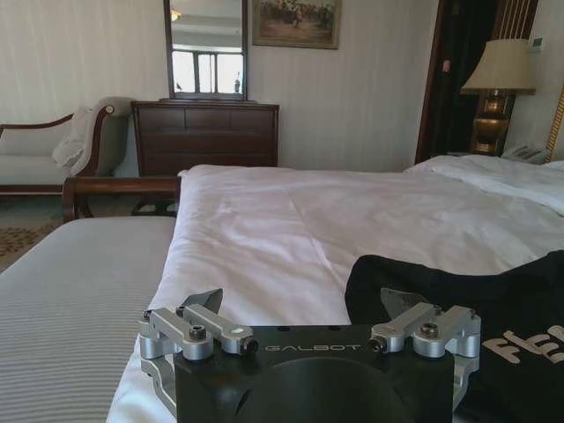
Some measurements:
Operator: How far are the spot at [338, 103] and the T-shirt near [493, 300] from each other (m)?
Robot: roughly 3.149m
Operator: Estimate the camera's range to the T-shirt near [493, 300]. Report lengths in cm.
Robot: roughly 52.1cm
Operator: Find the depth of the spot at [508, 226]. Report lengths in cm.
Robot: roughly 83.0cm
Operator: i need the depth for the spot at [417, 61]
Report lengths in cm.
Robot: roughly 339.7cm
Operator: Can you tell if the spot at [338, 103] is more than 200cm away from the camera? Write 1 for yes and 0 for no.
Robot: 1
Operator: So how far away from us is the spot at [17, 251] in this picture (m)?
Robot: roughly 2.041m
